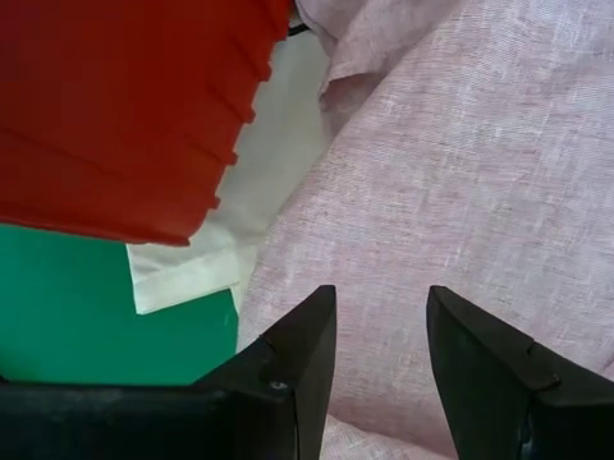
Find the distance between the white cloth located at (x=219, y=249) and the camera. 301 millimeters
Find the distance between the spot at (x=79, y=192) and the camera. 178 millimeters
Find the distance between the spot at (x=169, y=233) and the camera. 256 millimeters
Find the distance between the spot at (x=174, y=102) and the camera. 210 millimeters
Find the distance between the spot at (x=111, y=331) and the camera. 318 millimeters
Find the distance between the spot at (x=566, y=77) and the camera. 214 millimeters
